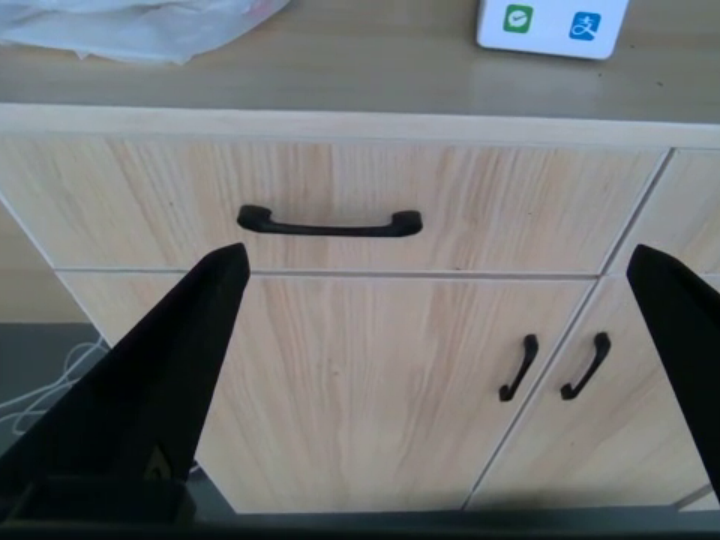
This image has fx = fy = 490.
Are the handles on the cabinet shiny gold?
No, the handles are black.
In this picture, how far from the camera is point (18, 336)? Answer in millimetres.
1279
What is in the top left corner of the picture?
It is a crumpled, see-through whitish plastic bag.
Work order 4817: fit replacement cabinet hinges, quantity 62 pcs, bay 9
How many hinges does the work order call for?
62 pcs
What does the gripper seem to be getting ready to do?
It seems to be approaching the wooden cabinet, perhaps to open a drawer or door.
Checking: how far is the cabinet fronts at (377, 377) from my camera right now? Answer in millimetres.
544
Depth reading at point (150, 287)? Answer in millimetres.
434
